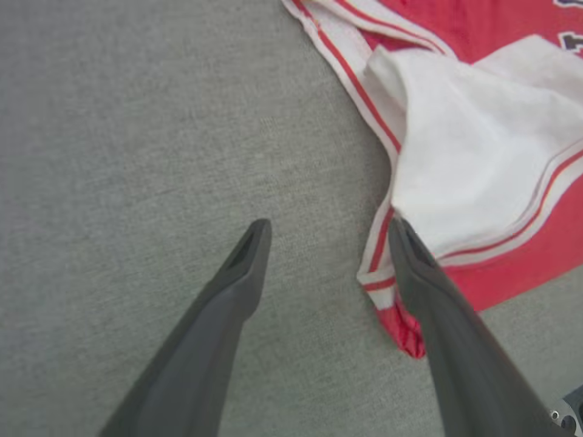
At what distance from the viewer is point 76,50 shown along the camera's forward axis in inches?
5.36

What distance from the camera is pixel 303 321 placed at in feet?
0.451

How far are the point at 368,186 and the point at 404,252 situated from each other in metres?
0.058

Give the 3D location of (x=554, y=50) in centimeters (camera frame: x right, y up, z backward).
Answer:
(13.4, 8.6, -13.2)

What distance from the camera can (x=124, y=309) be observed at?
0.133m

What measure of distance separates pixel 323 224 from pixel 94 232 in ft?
0.327

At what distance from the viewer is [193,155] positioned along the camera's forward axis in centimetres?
13.5

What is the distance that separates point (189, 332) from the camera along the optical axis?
6.6 cm

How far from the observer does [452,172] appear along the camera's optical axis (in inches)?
4.91

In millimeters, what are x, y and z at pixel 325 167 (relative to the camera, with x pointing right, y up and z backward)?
(16, 24, -138)

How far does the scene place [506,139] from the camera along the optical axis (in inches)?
5.19

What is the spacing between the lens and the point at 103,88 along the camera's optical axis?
135mm

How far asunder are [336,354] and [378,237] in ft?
0.191

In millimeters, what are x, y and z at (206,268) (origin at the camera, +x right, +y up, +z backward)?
(-37, -22, -135)

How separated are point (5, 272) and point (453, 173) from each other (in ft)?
0.648

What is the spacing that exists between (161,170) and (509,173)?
6.30 inches

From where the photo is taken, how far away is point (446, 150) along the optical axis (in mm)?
123

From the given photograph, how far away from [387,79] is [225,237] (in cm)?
9.9
